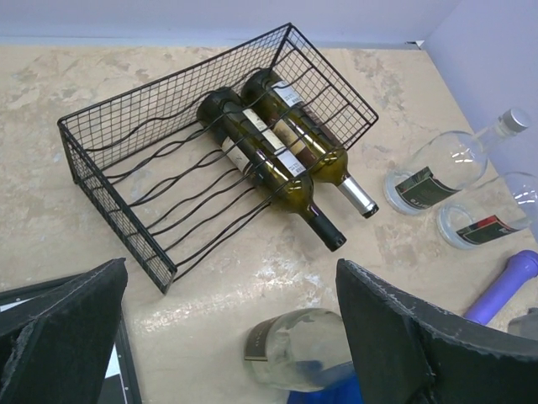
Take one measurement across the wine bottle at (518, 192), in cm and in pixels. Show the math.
Physical size: about 8.6 cm
Edges: (510, 172), (531, 224)
Size in the image = sqrt((531 - 510)^2 + (224 - 172)^2) = 56 px
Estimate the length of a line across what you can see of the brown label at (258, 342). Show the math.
Physical size: about 4.8 cm
Edges: (253, 360), (265, 321)
Size in the image = sqrt((265 - 253)^2 + (360 - 321)^2) = 41 px
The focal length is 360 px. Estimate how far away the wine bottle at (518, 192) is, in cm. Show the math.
Depth = focal length * physical size / size in the image = 360 * 8.6 / 56 = 55.3 cm
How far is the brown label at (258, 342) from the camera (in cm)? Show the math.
Depth = focal length * physical size / size in the image = 360 * 4.8 / 41 = 42.1 cm
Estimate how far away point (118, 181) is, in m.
0.514
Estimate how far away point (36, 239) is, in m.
0.452
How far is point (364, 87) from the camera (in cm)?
76.8
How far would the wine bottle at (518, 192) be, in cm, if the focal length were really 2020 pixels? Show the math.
Depth = focal length * physical size / size in the image = 2020 * 8.6 / 56 = 310.2 cm
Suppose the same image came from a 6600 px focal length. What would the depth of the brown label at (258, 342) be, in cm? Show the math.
Depth = focal length * physical size / size in the image = 6600 * 4.8 / 41 = 772.7 cm
